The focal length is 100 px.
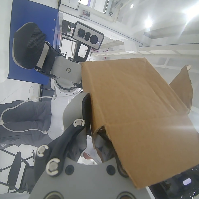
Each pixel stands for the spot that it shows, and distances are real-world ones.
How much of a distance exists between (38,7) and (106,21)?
19.673 ft

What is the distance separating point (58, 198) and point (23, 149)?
285.6cm

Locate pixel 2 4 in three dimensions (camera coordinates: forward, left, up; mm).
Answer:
(277, 339, 335)

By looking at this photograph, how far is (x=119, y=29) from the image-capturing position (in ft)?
17.784

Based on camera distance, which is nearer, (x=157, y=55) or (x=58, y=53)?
(x=58, y=53)

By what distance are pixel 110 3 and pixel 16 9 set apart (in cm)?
716.9

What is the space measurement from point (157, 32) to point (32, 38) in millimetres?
6094

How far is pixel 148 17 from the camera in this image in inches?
180.03

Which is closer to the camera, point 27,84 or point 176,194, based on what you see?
point 176,194

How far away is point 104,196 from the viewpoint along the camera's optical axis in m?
0.044

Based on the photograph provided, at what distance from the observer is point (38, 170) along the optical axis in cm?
5.6

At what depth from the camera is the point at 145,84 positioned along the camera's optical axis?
9.5 centimetres

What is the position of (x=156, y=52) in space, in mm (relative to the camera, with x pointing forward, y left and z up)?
(4935, -2799, 2300)

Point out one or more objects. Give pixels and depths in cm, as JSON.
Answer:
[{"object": "carton", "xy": [137, 109], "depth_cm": 7.7}]

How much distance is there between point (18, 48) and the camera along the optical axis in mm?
109

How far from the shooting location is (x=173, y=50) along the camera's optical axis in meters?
4.199

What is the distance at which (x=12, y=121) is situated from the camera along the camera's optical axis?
0.737 m

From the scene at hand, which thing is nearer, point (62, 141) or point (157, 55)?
point (62, 141)
